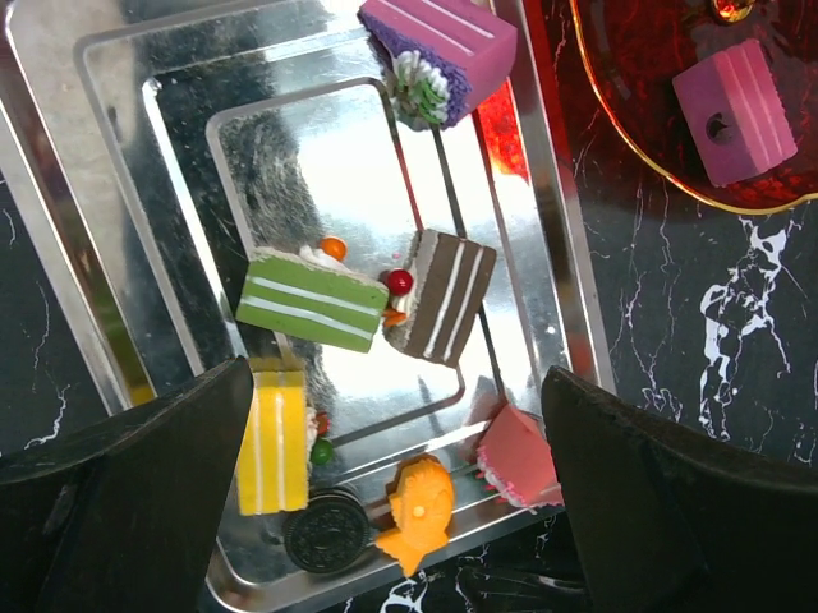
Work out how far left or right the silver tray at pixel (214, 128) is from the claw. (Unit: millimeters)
Best guess: 87mm to the left.

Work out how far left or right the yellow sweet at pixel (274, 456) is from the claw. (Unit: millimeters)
Best guess: 56mm to the left.

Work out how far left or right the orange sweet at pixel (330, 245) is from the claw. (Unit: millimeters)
Best guess: 34mm to the left.

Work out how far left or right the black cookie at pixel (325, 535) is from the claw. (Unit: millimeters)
Best guess: 39mm to the left.

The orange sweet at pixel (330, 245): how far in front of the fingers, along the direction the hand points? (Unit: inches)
I'd say 4.1in.

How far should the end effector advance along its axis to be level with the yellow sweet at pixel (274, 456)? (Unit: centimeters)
Around 1.5cm forward.

